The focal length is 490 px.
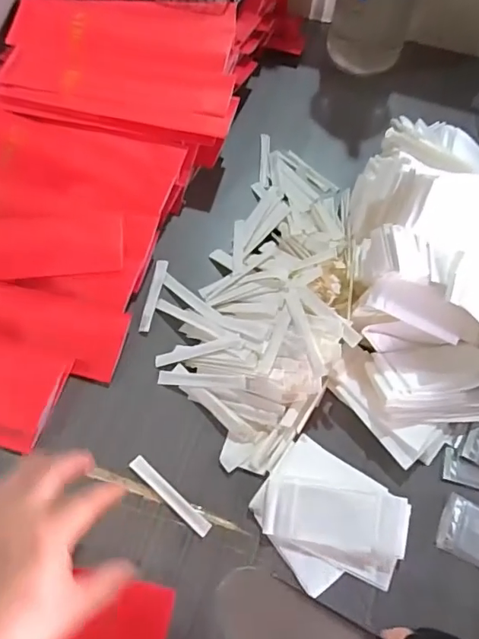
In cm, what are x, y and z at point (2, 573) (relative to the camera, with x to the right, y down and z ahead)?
(-13.9, 14.9, 28.4)

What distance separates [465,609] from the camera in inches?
16.00

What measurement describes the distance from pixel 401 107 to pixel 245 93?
0.23 metres

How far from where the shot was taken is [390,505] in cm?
41.2

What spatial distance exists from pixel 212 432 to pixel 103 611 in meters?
0.17

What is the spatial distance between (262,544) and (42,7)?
0.69m

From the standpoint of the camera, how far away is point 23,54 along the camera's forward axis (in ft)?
1.95

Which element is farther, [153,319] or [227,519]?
[153,319]

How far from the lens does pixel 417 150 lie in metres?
0.50

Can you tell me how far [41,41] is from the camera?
1.972 feet

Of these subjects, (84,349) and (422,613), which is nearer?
(422,613)

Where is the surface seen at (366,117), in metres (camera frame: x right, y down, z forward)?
(0.178, -0.283, 0.681)

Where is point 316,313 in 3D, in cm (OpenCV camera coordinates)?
(7.3, -0.5, 45.8)

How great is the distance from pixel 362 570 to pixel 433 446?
5.15 inches

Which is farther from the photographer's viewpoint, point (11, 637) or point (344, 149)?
point (344, 149)

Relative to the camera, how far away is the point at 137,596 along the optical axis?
37.2 cm

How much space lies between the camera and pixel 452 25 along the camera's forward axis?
720 millimetres

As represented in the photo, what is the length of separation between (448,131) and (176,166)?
30.7 cm

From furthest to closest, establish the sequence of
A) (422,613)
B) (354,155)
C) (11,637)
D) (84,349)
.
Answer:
1. (354,155)
2. (84,349)
3. (422,613)
4. (11,637)

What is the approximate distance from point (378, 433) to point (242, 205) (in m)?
0.31

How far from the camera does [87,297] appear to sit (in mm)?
515

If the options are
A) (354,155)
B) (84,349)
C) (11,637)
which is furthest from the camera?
(354,155)

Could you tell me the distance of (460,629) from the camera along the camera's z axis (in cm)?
40.0
